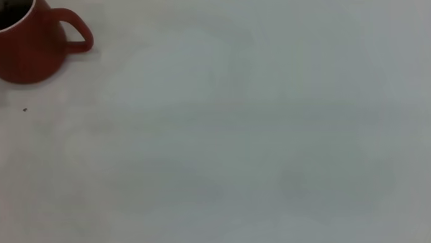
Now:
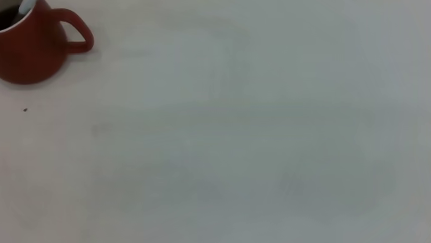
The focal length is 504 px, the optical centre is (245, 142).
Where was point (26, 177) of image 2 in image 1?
[25, 177]
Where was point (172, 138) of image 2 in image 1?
[171, 138]
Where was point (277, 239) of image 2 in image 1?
[277, 239]
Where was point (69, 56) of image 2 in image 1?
[68, 55]
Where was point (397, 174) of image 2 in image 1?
[397, 174]
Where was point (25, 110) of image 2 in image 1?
[24, 110]
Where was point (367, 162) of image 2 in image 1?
[367, 162]
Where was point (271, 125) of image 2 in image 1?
[271, 125]
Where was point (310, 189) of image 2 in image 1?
[309, 189]
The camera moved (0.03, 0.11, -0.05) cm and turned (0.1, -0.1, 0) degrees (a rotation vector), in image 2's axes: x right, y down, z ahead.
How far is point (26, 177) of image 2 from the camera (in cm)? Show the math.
In image 1: (25, 177)
Lens distortion: small
Without the rotation = (25, 177) rotated by (-0.1, 0.1, 0) degrees = (26, 178)
Shift in y = 178 - 177 = 1 px, too small to triangulate
Estimated depth ≈ 53.0 cm
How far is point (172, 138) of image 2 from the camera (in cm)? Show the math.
In image 1: (171, 138)
Lens distortion: small
Without the rotation = (171, 138) rotated by (-0.1, 0.1, 0) degrees = (172, 139)
Shift in y = 139 - 138 = 1 px, too small to triangulate
Estimated depth ≈ 55.1 cm
